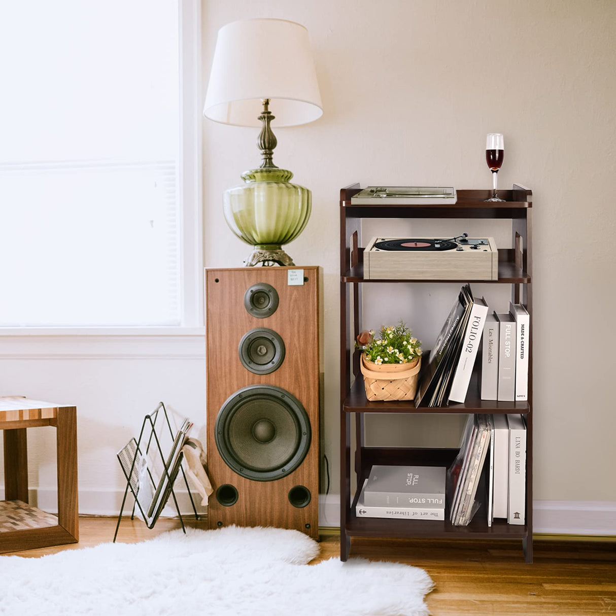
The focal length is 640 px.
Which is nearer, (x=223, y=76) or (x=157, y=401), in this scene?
(x=223, y=76)

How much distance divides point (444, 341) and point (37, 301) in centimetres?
162

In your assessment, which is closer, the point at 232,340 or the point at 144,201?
the point at 232,340

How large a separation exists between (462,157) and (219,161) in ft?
2.91

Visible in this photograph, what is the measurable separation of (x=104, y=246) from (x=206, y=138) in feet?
1.93

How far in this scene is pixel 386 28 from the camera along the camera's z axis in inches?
90.1

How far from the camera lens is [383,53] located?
2293 millimetres

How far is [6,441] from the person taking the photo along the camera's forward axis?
7.99 feet

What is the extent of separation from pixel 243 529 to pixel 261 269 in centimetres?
85

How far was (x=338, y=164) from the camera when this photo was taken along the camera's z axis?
2330mm

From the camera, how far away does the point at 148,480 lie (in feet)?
7.21

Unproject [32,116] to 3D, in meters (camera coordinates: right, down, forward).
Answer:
(-1.09, -0.76, 2.52)

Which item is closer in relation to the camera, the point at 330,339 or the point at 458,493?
the point at 458,493

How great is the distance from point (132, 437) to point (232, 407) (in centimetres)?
62

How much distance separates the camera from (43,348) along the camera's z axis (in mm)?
2484

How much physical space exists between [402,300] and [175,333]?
2.80 feet

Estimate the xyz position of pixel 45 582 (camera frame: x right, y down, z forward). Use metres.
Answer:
(-0.74, 0.78, 1.80)

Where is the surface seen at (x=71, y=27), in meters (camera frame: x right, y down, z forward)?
(-0.92, -1.09, 2.47)

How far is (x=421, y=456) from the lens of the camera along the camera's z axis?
229cm

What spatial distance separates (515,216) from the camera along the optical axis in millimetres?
2166

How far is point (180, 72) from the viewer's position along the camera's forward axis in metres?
2.38
